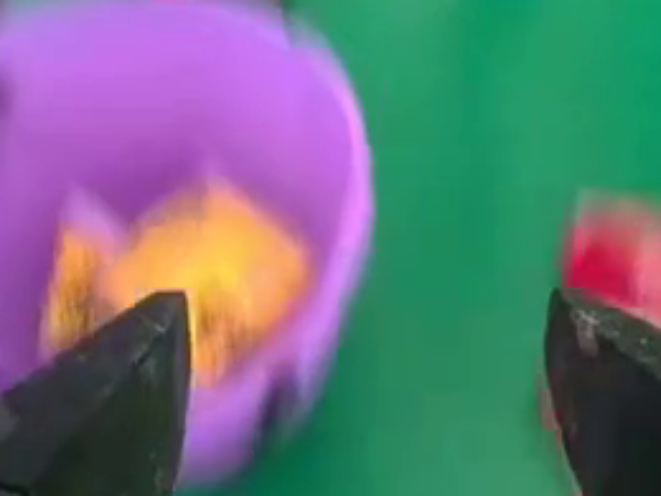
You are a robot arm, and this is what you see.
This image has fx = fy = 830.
In camera coordinates, the surface at (499,423) has a depth of 35.8 cm.
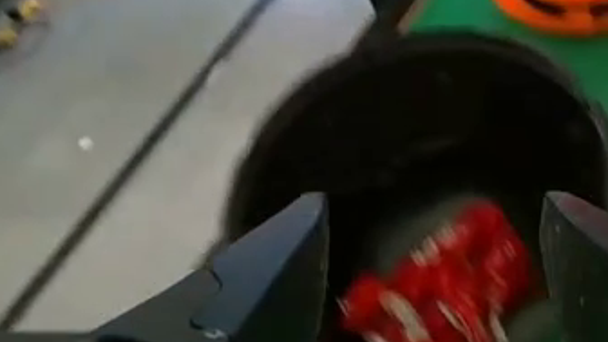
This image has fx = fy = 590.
In camera coordinates, the surface at (592,44) has a depth of 41.1 cm.
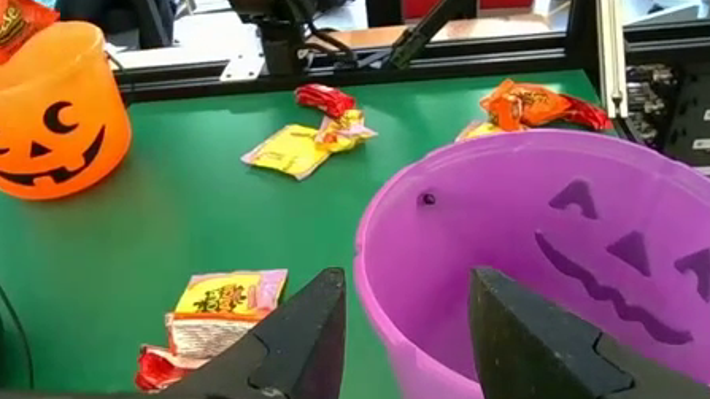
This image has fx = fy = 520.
In camera coordinates, the surface at (497,280) has a depth of 9.7 cm.
